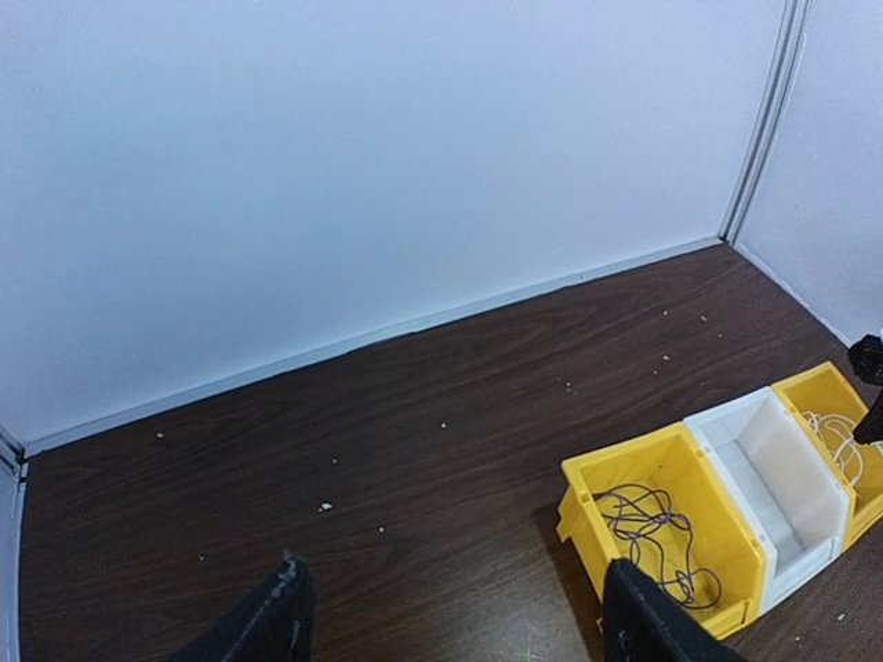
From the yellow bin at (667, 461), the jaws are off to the left as seen in the photo.
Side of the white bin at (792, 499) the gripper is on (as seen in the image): left
